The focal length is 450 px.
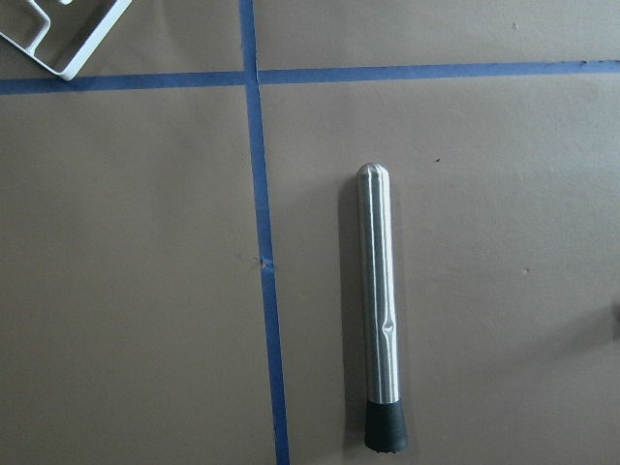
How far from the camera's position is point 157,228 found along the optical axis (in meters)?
0.319

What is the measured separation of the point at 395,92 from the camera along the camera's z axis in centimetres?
33.9

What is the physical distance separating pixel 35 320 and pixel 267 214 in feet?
0.577

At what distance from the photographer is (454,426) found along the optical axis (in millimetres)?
360

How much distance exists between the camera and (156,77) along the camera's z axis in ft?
1.028

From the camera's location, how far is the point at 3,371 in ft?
1.012

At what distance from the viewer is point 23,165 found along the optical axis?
0.304 metres

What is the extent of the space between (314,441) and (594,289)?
258 mm

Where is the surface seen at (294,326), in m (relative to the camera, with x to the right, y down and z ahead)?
(-0.012, 0.069, 0.337)

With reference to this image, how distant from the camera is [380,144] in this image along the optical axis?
0.339 m

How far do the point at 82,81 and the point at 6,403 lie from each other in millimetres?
228

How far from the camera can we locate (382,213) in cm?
32.7

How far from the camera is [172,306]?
0.323m

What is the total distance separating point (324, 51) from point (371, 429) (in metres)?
0.280

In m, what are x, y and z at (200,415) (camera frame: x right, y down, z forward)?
(-0.081, 0.132, 0.330)

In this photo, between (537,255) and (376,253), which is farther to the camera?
(537,255)

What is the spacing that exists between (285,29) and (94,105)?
14.4 centimetres

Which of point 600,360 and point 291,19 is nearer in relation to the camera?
point 291,19

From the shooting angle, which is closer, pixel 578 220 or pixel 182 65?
pixel 182 65

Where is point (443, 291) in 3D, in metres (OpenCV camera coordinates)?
(0.104, 0.044, 0.353)

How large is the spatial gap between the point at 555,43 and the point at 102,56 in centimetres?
34.1
